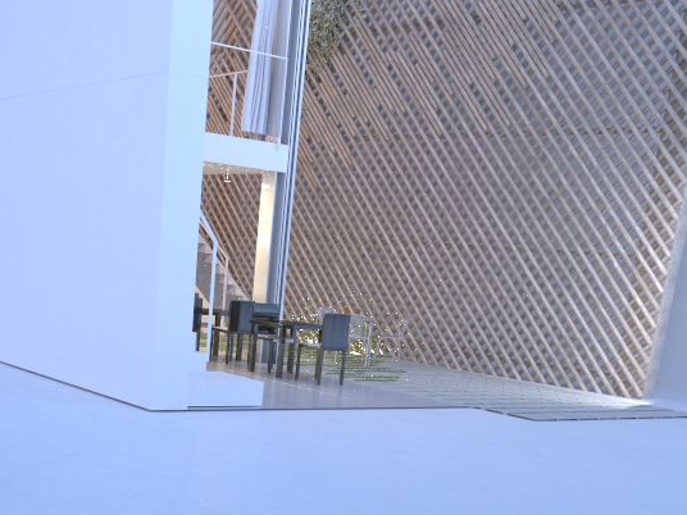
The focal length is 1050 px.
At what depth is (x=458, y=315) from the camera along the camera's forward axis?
863cm

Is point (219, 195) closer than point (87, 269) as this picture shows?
No

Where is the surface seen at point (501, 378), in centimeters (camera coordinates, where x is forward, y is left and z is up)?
(800, -116, -87)

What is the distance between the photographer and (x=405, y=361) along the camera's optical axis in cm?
868

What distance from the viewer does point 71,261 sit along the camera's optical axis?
5425mm

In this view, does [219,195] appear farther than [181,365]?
Yes

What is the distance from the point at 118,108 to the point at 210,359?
8.67ft

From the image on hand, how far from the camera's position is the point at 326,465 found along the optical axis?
3853mm

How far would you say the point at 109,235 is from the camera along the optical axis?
5116 millimetres

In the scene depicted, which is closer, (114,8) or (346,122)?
(114,8)

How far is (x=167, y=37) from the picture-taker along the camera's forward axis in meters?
4.79

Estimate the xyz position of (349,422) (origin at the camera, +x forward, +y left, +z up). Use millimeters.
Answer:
(5047, -38, -748)

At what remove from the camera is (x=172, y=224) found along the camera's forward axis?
15.7 ft

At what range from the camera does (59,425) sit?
4.15m

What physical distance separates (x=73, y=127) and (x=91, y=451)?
86.3 inches

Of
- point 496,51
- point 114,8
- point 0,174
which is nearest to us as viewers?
point 114,8

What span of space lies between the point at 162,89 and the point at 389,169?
4519mm

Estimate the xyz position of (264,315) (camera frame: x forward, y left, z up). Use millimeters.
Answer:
(7024, 500, -362)

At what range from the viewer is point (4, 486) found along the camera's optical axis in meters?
3.01

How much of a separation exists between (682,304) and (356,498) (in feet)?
18.7

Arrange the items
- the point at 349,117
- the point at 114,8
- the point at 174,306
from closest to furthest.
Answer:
the point at 174,306, the point at 114,8, the point at 349,117

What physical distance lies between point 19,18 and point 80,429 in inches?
105

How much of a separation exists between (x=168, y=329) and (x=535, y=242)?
157 inches
